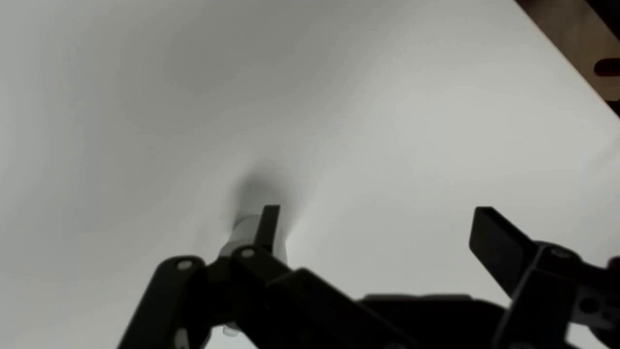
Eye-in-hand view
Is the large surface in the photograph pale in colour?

Yes, it is.

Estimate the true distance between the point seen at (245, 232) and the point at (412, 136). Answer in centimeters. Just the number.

23.4

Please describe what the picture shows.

A black robotic gripper is positioned over a plain, pale surface, with a whitish object partly hidden behind its left finger and a darker area visible in the top right corner.

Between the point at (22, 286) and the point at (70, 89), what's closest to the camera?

point at (70, 89)

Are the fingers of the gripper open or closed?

They are open.

